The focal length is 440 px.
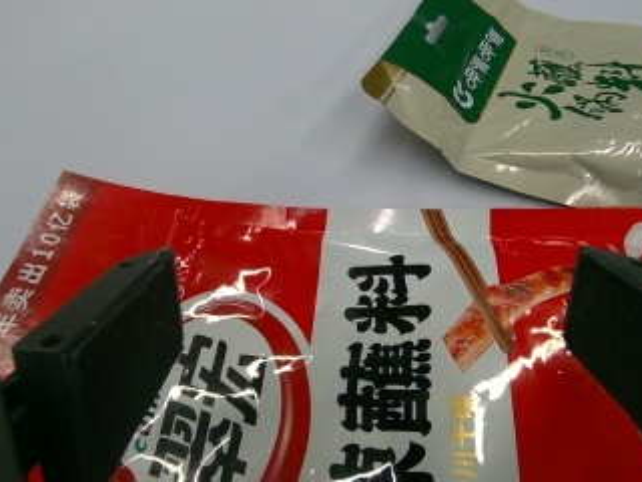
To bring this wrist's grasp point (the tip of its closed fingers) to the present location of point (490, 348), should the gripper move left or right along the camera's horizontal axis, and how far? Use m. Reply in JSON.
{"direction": "right", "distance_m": 0.037}

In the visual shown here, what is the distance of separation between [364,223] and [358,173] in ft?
0.10

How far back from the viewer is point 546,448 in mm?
106

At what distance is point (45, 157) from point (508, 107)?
212 millimetres

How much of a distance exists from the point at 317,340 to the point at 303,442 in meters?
0.03

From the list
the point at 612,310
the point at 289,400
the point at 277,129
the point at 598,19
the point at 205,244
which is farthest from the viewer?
the point at 598,19

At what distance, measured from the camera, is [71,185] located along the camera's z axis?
16.3 centimetres

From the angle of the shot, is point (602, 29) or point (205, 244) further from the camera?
point (602, 29)

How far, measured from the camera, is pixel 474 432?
11.1 cm

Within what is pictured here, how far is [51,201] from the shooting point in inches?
6.22

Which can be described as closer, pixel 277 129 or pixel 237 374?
pixel 237 374

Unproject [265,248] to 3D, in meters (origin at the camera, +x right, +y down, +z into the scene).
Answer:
(-0.020, 0.002, 0.159)

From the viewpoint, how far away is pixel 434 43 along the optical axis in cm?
19.0

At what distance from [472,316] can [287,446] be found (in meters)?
0.07

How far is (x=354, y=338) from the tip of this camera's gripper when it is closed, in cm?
3.1

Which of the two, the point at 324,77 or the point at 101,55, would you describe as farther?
the point at 101,55

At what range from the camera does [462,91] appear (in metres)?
0.19

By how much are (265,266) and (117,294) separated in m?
0.08

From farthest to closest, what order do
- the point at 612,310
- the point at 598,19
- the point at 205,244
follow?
the point at 598,19 > the point at 205,244 > the point at 612,310

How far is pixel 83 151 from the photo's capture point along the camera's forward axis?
0.670ft

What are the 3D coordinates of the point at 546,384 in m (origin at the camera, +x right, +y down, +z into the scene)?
(0.059, 0.038, 0.113)

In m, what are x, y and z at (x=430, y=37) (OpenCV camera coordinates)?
(0.048, -0.090, 0.191)

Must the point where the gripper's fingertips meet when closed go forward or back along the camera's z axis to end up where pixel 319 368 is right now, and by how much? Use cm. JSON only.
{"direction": "forward", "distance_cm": 1.9}

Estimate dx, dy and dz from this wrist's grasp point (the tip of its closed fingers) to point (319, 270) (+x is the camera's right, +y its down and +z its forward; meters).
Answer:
(-0.011, 0.003, 0.037)

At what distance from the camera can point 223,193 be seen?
18.1 centimetres

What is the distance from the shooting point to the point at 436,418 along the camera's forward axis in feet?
0.38

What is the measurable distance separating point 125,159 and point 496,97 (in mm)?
169
